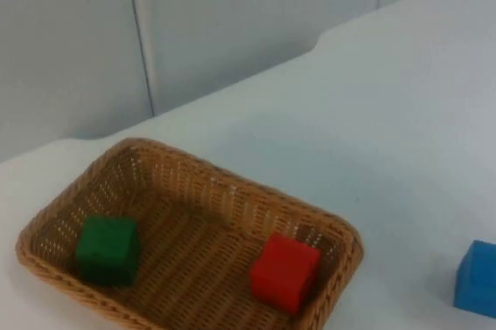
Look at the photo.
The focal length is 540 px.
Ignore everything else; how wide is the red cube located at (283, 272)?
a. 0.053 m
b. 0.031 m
a. 0.053 m
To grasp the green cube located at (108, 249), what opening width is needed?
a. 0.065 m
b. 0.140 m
a. 0.065 m
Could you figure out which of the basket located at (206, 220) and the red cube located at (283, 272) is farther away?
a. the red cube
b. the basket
b. the basket
